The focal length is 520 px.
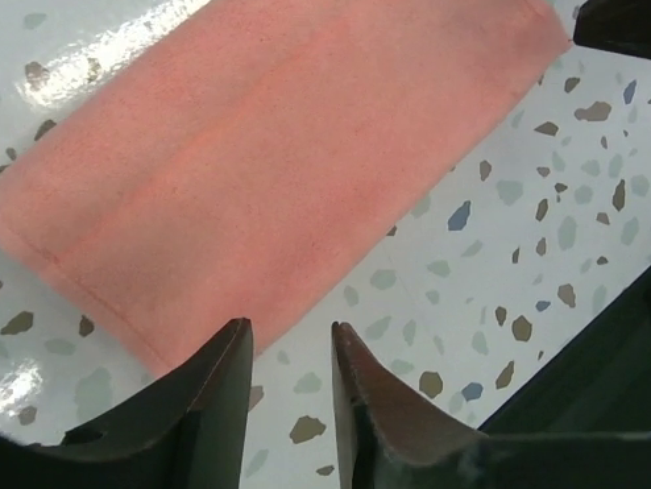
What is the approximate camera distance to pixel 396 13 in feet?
0.743

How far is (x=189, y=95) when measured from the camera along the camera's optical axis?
19.1cm

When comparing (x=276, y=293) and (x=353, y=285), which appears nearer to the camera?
(x=276, y=293)

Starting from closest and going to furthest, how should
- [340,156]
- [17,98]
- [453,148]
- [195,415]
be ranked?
[195,415] → [17,98] → [340,156] → [453,148]

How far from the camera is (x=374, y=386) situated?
0.307 feet

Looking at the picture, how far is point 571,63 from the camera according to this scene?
0.301 metres

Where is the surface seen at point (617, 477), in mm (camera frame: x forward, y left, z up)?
(32, -18, -15)

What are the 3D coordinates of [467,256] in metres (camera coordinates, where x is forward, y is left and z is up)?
(0.292, -0.080, -0.007)

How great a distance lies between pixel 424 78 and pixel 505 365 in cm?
18.3

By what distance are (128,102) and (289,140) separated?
0.065 meters

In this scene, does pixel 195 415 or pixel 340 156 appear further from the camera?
pixel 340 156

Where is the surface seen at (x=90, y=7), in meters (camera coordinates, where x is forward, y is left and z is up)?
(0.197, 0.091, 0.092)

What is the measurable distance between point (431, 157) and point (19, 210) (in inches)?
6.95

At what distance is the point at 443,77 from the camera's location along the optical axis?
24.4 centimetres

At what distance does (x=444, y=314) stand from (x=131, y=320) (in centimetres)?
17.2

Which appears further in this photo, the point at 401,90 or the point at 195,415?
the point at 401,90

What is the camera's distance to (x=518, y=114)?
0.955ft

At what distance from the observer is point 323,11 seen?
210mm

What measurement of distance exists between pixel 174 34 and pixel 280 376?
16.2cm

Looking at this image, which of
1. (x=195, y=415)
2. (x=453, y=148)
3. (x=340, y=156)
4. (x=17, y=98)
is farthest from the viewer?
(x=453, y=148)

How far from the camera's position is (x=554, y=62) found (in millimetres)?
296

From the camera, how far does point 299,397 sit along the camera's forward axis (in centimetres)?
26.2

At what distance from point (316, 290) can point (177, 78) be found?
0.109 meters
